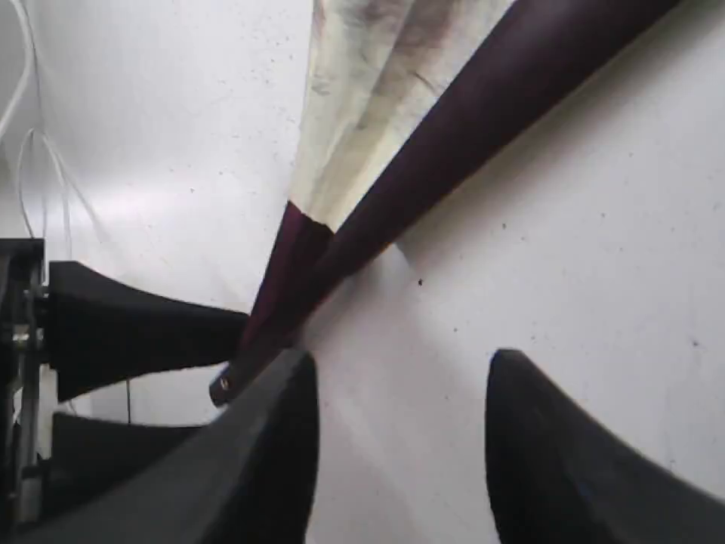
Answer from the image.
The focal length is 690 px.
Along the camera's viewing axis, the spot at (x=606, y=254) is 141 millimeters out.
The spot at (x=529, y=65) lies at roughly 131 millimeters from the camera.
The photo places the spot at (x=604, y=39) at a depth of 121 millimeters.
